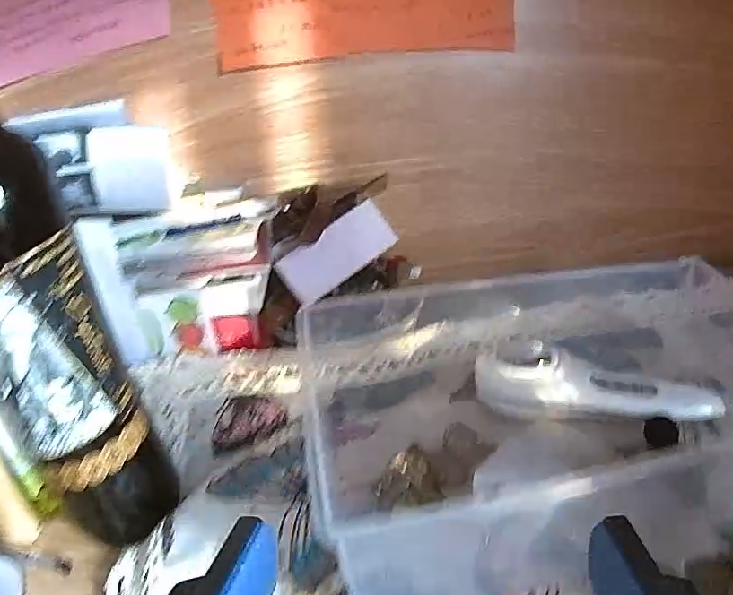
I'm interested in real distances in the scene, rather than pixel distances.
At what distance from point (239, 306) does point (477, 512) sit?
0.615 ft

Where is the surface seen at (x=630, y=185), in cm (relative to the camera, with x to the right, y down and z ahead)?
(22.1, -10.3, 42.9)

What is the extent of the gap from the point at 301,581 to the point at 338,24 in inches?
13.17

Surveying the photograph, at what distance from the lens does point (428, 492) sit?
0.240m

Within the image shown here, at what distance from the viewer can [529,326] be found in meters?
0.369

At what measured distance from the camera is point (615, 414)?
0.279m

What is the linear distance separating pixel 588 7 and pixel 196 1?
279 mm

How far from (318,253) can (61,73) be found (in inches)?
8.99

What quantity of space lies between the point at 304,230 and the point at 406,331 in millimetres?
86

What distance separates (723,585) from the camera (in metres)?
0.181

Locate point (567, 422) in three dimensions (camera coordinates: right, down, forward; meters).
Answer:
(0.114, 0.070, 0.294)

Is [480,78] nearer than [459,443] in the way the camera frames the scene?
No

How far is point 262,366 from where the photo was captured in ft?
1.034

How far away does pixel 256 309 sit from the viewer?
30.9 centimetres

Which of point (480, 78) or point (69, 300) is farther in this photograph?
point (480, 78)

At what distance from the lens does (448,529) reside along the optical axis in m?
0.165

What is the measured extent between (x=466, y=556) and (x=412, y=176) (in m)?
0.288

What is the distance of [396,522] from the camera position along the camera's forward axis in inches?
6.33

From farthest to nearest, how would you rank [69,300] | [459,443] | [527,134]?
[527,134], [459,443], [69,300]

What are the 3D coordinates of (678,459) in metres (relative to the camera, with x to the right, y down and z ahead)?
(0.110, 0.055, 0.166)

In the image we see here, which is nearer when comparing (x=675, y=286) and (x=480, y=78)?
(x=675, y=286)

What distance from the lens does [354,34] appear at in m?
0.349

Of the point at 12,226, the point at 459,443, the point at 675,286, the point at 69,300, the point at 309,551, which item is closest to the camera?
the point at 12,226
